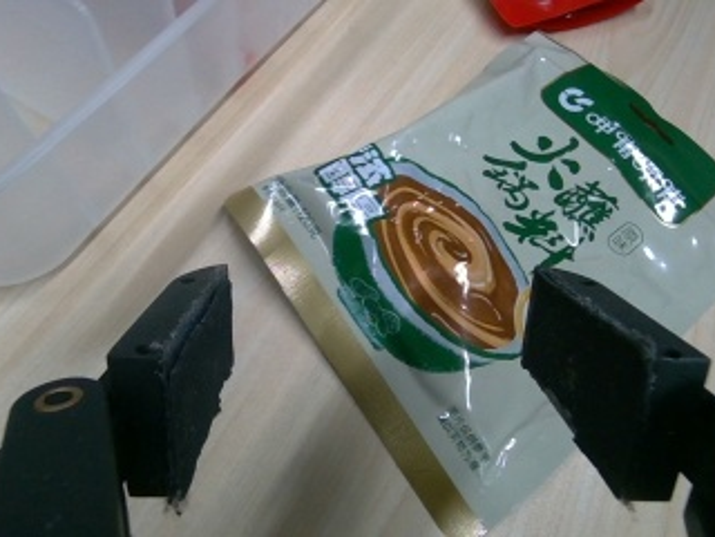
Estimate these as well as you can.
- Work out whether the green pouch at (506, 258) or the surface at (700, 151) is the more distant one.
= surface at (700, 151)
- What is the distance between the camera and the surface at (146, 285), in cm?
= 14.8
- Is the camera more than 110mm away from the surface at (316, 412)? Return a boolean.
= True
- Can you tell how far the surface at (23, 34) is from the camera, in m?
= 0.182
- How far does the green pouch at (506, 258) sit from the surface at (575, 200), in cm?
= 4.4
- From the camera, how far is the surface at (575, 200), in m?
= 0.177
